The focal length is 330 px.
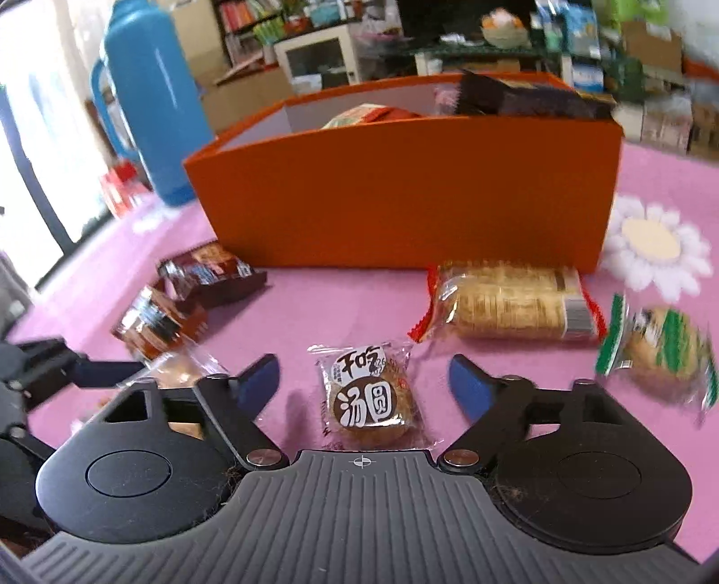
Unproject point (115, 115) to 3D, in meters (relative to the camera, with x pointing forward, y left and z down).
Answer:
(0.362, 0.391, -0.259)

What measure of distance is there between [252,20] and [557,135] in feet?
7.80

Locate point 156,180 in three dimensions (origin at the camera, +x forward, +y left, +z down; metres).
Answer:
(0.422, 0.320, -0.154)

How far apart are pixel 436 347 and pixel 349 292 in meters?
0.07

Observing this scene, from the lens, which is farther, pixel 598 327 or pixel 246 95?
pixel 246 95

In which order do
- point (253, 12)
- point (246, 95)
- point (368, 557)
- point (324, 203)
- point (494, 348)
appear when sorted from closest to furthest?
point (368, 557), point (494, 348), point (324, 203), point (246, 95), point (253, 12)

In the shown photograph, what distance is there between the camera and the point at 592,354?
0.481ft

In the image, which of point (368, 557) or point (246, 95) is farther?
point (246, 95)

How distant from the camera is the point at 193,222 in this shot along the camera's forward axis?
37.8cm

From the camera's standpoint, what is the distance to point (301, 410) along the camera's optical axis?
161 millimetres

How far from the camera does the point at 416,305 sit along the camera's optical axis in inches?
7.93

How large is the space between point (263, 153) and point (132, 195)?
5.746ft

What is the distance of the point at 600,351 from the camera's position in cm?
13.7

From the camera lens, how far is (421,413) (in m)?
0.15

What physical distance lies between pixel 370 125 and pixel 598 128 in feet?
0.39

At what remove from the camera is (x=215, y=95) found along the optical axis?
3.985 ft

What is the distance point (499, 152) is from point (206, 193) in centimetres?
20.0

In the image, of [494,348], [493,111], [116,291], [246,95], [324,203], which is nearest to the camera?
[493,111]

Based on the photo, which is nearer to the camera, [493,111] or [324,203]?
[493,111]

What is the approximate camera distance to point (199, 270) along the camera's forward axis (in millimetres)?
230

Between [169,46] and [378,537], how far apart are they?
548 mm

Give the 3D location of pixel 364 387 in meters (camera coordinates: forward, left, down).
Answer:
(0.131, 0.001, 0.043)

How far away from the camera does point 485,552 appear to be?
3.4cm
